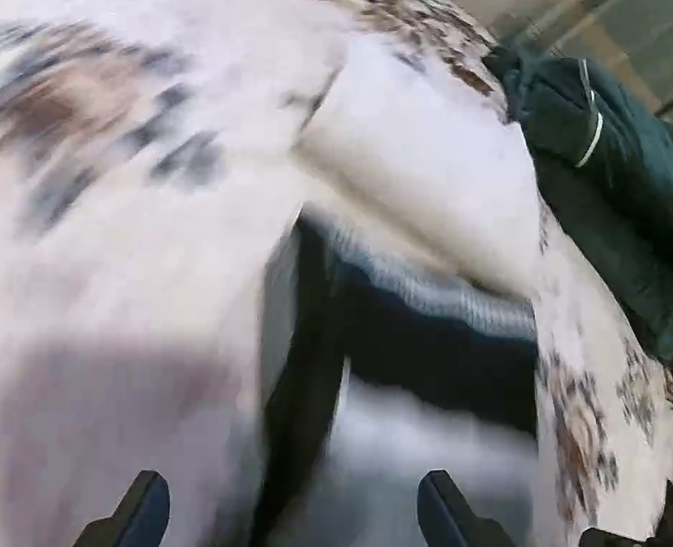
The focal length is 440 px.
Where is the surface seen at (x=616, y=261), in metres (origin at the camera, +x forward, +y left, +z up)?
(0.629, -0.474, 0.044)

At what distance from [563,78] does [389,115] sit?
0.52 meters

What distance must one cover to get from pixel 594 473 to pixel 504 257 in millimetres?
279

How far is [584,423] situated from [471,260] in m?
0.26

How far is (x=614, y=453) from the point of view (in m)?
0.47

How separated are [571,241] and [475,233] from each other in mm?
392

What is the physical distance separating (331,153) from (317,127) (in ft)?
0.08

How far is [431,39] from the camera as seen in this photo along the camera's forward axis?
2.234 feet

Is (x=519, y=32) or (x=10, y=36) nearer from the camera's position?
(x=10, y=36)

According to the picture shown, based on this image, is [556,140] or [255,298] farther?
[556,140]

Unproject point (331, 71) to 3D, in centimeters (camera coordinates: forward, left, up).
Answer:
(41.6, 0.1, 20.9)

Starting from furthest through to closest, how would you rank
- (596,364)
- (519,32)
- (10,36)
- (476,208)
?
1. (519,32)
2. (596,364)
3. (476,208)
4. (10,36)

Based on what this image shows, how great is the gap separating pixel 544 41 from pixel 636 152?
0.76 meters

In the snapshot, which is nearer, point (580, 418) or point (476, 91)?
point (580, 418)

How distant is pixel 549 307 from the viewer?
490 mm

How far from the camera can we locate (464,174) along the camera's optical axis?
380 millimetres

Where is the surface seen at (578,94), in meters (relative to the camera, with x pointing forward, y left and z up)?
(0.604, -0.402, 0.316)

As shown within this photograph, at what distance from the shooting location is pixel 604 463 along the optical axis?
0.43m

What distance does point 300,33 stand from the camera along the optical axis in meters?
0.43

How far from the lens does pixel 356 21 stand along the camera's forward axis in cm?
53.5

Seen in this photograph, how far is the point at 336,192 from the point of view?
33.4 centimetres

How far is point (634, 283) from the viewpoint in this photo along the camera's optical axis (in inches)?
24.98

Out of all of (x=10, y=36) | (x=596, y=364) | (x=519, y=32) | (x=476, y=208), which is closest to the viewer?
(x=10, y=36)
